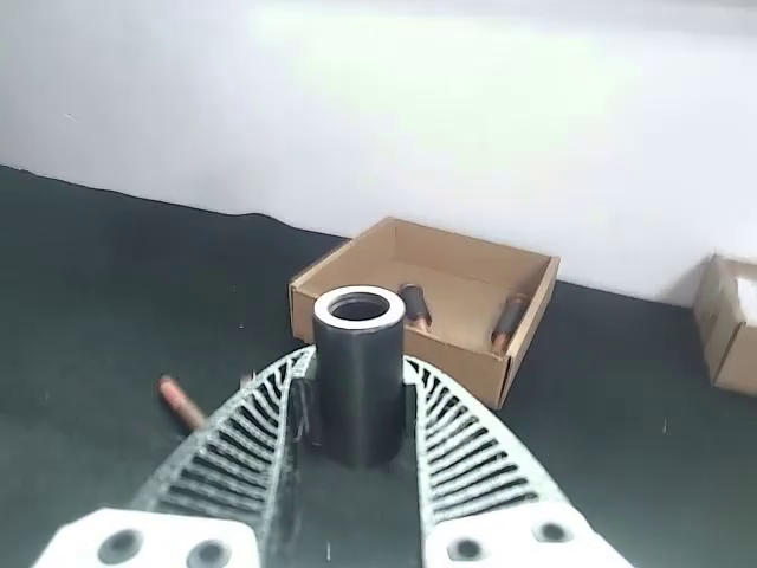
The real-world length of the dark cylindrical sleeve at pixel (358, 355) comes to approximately 0.04 m.
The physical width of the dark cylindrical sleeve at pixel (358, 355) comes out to 0.02 m.
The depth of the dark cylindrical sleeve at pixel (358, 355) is 0.11 m.
